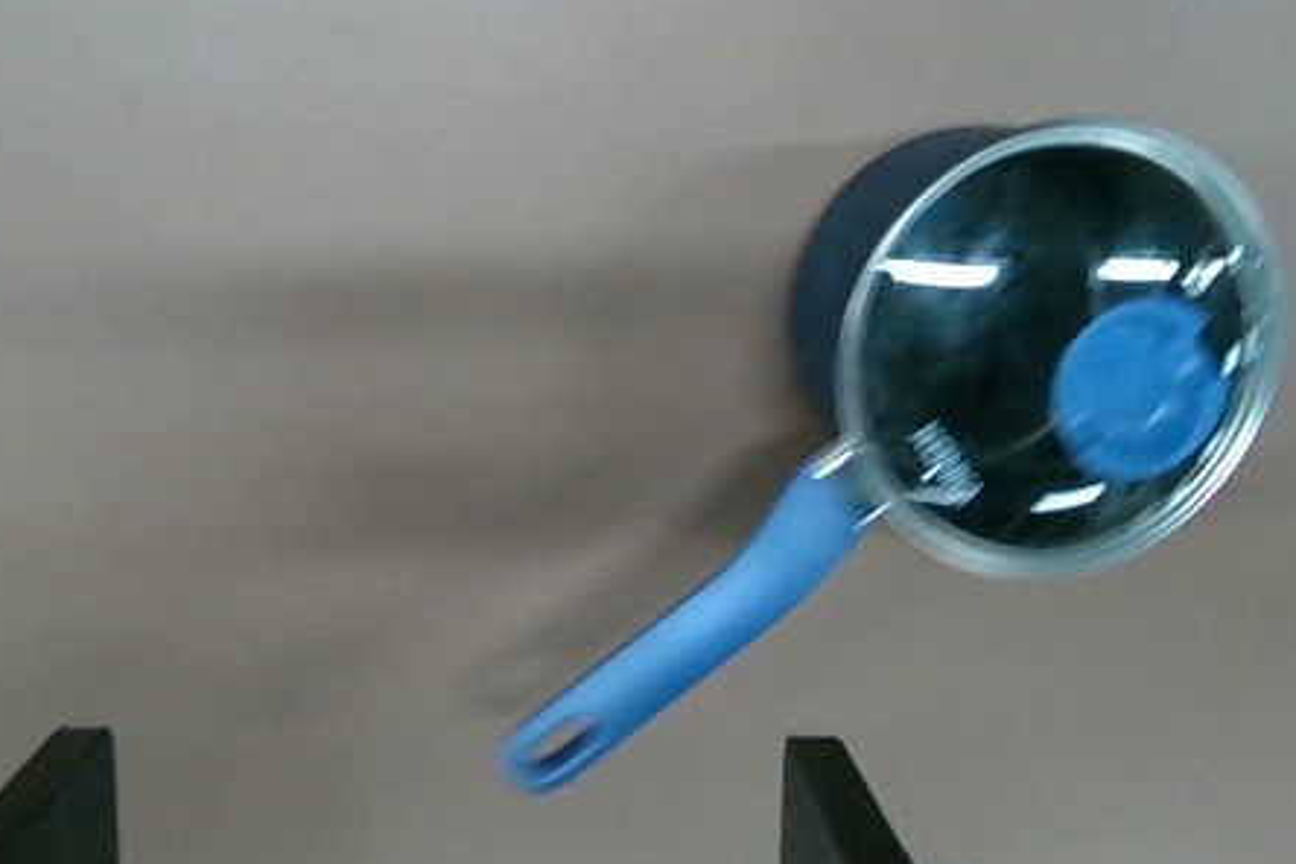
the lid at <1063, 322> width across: 177 mm
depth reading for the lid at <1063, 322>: 400 mm
